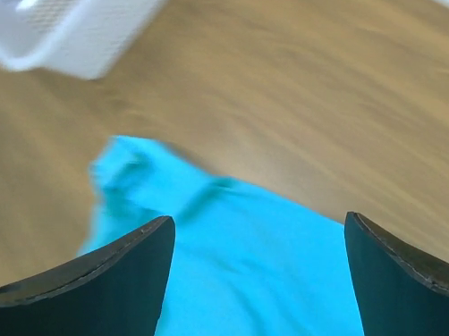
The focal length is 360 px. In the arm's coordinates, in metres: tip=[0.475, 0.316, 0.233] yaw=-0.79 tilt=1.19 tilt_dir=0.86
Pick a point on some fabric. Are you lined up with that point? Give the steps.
Fabric: at (260, 312)
Going straight down, the gripper lands at: (309, 259)
Error right in the picture: about -0.048 m
Error up in the picture: about -0.047 m
Picture right, in the arm's axes = (cos(yaw), sin(yaw)) = (cos(-0.79), sin(-0.79)) = (0.704, -0.710)
Picture up, in the arm's axes = (-sin(yaw), cos(yaw)) = (0.710, 0.704)
Move = error right * picture right + error up * picture up = -0.048 * (0.704, -0.710) + (-0.047) * (0.710, 0.704) = (-0.067, 0.001) m
Target = tip + move = (0.475, 0.316) + (-0.067, 0.001) = (0.408, 0.317) m
Length of the move = sqrt((-0.067)^2 + 0.001^2) = 0.067 m
Lined up (within 0.02 m)? 0.067 >= 0.02, so no
